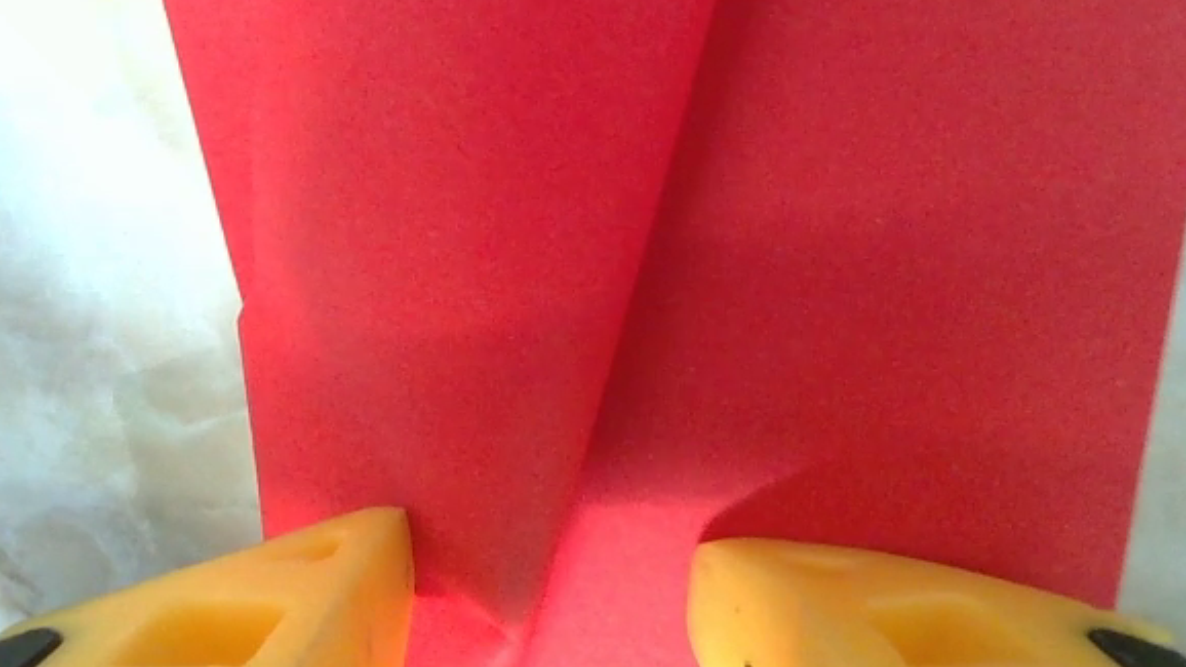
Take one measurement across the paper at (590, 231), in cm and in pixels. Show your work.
Physical size ≈ 8.7 cm
Edges: (226, 231), (1182, 231)
Size in pixels = 1182 - 226 = 956 px
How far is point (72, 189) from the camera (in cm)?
9.5
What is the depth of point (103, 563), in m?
0.122
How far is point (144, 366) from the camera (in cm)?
10.2
